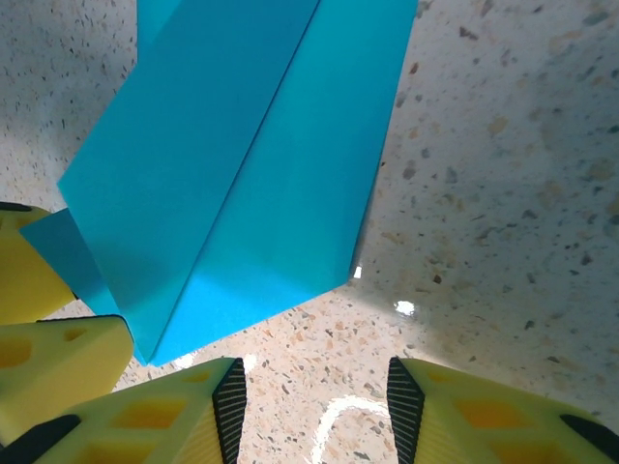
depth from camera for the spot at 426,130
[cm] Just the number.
8.6

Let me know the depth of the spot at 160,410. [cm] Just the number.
7.0

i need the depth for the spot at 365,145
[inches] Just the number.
3.7

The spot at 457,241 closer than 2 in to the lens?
nope

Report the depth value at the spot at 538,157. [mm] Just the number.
75

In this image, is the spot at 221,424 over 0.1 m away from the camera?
nope

